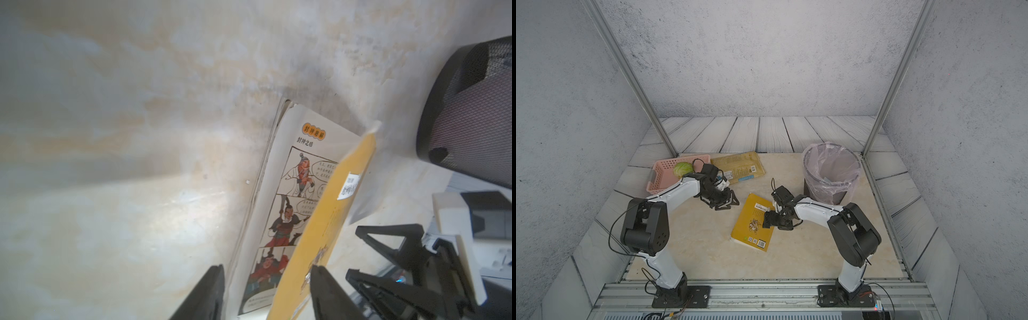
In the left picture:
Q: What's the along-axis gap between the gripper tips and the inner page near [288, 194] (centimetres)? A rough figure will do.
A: 9
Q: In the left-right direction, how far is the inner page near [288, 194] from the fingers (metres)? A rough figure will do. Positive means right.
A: 0.03
